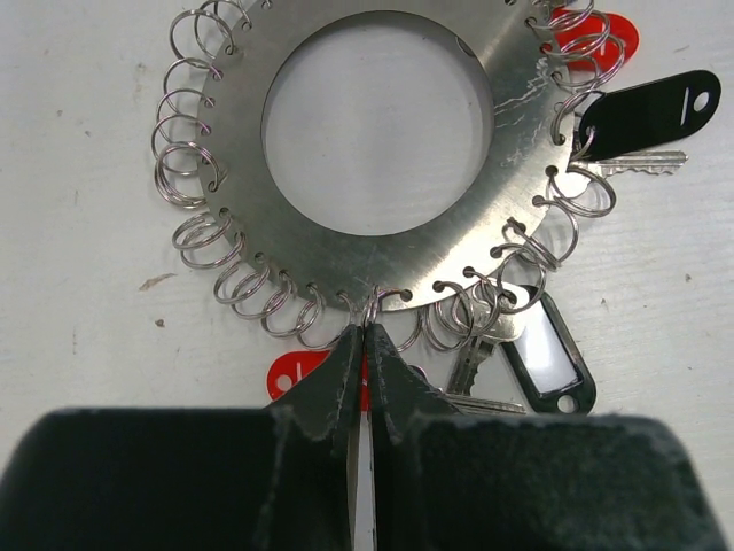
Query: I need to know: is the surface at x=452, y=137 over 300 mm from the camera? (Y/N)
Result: N.
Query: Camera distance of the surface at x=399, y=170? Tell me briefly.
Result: The camera sees the surface at x=399, y=170 at a depth of 16.7 cm.
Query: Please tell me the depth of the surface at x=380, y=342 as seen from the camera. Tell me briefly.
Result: Along the camera's viewing axis, the surface at x=380, y=342 is 12.4 cm out.
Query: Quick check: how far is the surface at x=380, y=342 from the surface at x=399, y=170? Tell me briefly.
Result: The distance of the surface at x=380, y=342 from the surface at x=399, y=170 is about 7.2 cm.
